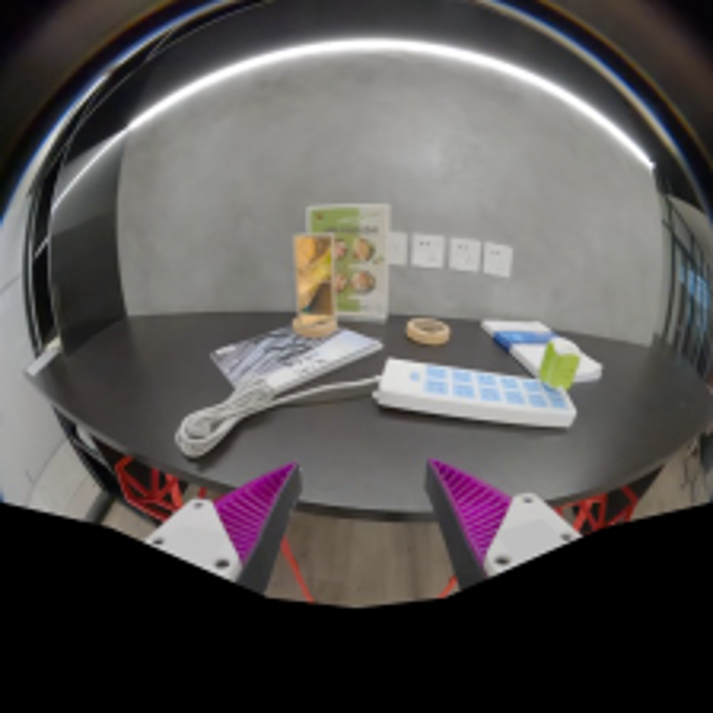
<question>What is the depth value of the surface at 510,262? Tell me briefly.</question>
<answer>About 0.67 m.</answer>
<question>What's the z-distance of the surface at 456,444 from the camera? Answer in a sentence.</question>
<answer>Its depth is about 0.34 m.</answer>
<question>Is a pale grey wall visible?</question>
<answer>Yes.</answer>
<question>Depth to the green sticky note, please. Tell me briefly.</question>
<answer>0.34 m, roughly.</answer>
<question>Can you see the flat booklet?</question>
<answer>Yes.</answer>
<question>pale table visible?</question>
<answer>No.</answer>
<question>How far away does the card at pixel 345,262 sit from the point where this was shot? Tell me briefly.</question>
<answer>0.69 m, roughly.</answer>
